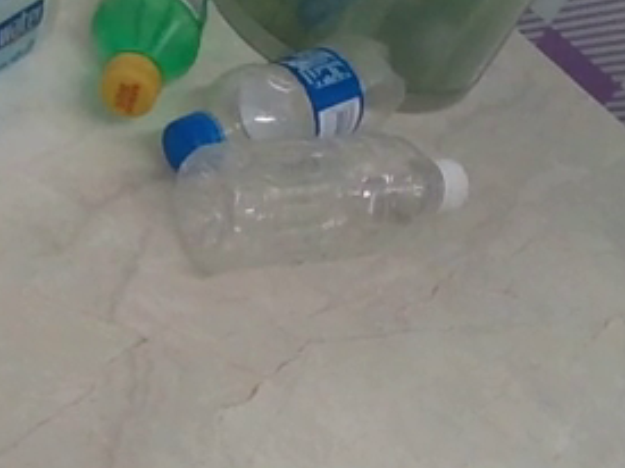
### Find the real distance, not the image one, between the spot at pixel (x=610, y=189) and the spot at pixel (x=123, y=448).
42.2 cm.

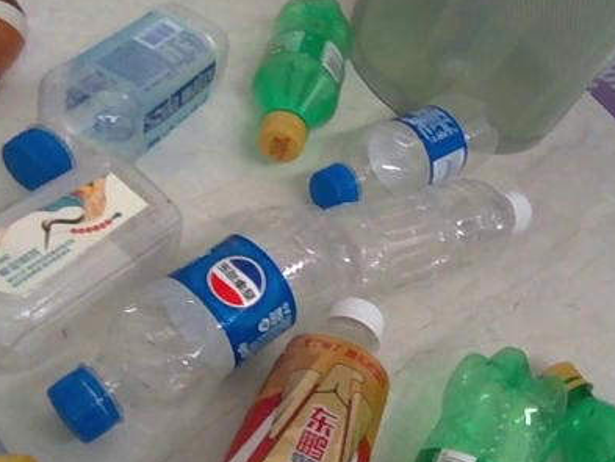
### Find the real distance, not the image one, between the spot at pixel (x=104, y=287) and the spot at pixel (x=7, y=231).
4.6 cm.

